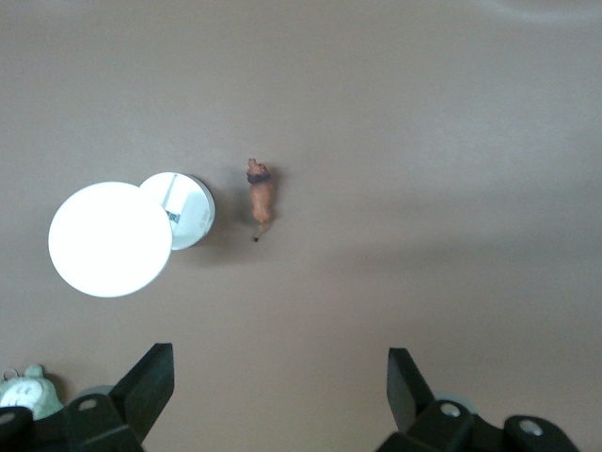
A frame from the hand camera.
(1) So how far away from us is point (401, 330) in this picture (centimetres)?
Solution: It's 62.5 cm away.
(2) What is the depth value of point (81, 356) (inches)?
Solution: 24.2 in, roughly.
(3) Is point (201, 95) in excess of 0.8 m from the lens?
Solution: Nope
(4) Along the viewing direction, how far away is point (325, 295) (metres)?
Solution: Its depth is about 0.612 m.
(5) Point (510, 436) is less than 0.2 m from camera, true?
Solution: Yep
